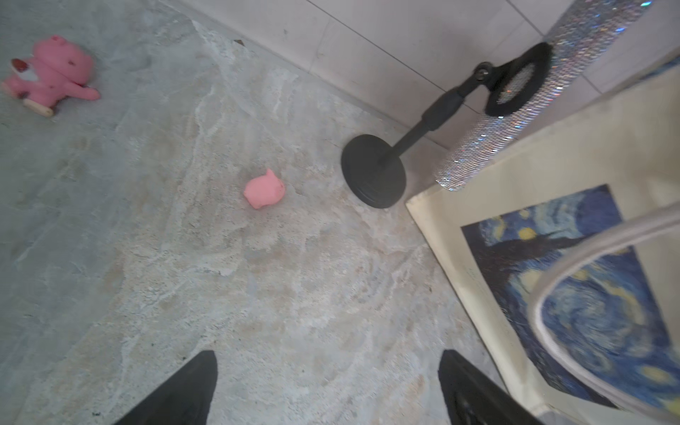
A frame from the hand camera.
Is the smaller pink pig at pixel (265, 189) to your left, gripper-wise?
A. Yes
B. No
A.
